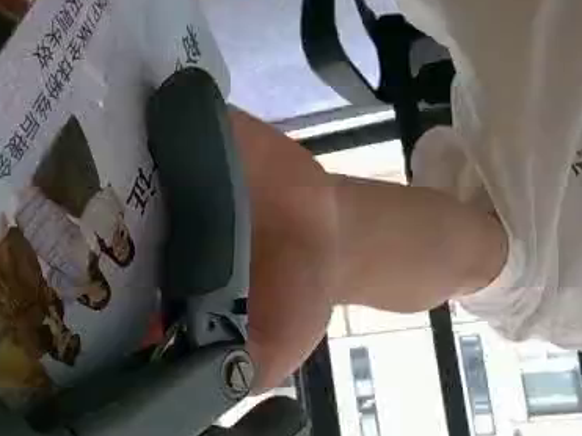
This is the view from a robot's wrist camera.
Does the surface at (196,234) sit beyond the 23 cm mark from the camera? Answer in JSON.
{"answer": false}
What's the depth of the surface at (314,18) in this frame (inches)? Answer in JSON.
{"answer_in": 38.0}
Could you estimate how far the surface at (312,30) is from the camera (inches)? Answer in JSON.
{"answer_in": 38.0}
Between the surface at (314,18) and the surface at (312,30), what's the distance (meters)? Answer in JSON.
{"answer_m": 0.018}
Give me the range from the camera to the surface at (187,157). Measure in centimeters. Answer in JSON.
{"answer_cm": 12.6}
